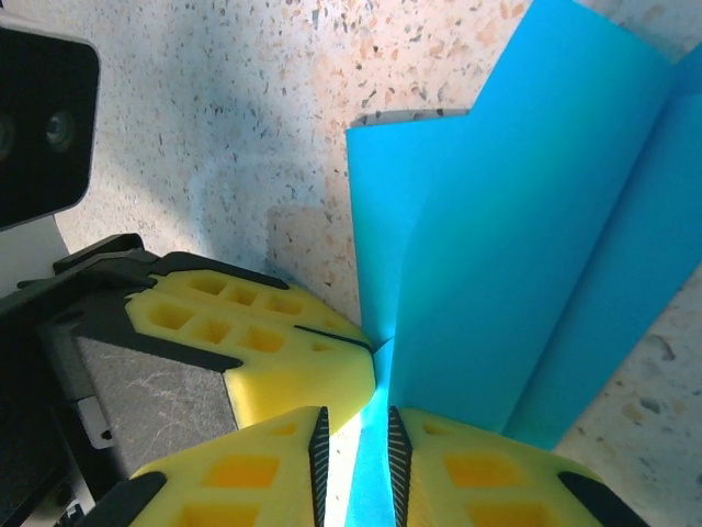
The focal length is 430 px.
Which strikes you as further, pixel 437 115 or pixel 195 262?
pixel 195 262

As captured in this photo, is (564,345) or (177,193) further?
(177,193)

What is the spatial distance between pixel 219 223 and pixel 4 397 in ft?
0.316

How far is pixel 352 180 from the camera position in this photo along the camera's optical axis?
108 mm

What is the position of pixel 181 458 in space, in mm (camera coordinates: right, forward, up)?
(-27, 67, -30)

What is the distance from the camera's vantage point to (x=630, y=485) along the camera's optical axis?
2.97 inches

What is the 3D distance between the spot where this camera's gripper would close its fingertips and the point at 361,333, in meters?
0.032

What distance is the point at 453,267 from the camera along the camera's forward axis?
90 mm

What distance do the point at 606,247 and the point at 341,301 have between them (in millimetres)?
73

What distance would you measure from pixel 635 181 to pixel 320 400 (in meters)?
0.078

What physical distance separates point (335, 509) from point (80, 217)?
1.212ft

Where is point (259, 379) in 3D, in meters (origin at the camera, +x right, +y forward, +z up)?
(-0.020, 0.091, -0.023)

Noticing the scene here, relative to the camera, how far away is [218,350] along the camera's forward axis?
0.312 feet

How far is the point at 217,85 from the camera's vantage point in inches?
5.87

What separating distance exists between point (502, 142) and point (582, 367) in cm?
4.2

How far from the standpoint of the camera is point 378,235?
0.106 meters

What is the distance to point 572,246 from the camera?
72 mm

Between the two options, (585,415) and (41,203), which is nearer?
(585,415)

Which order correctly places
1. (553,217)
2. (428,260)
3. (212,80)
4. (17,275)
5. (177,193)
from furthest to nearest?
1. (177,193)
2. (212,80)
3. (17,275)
4. (428,260)
5. (553,217)

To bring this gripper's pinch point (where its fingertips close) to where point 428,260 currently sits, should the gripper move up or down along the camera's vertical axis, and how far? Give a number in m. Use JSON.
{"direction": "up", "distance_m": 0.036}

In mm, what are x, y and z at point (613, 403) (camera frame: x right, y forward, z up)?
(45, 74, -24)

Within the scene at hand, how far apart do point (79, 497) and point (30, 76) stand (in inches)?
4.17

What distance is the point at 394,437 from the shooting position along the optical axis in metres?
0.086

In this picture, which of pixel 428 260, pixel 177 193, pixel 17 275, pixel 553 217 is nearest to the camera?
pixel 553 217

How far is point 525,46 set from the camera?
0.231 feet

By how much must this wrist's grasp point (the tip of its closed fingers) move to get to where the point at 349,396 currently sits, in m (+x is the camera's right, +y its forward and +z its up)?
(-0.002, 0.017, 0.002)

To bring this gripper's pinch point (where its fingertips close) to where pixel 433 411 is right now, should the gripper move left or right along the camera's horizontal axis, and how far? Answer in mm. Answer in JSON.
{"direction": "right", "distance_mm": 18}
